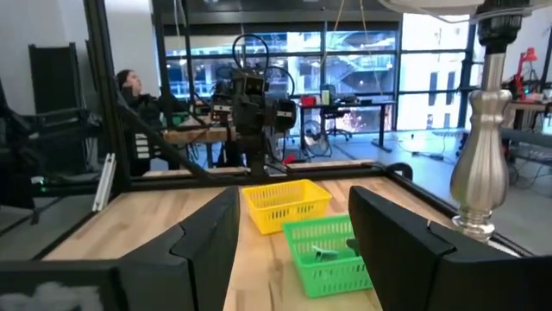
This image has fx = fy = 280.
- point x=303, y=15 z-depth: 4.356 meters.
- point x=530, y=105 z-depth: 2.640 meters.
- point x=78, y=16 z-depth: 3.025 meters.
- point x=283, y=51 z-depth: 4.473 meters.
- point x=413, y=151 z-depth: 3.962 meters.
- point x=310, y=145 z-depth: 3.945 meters.
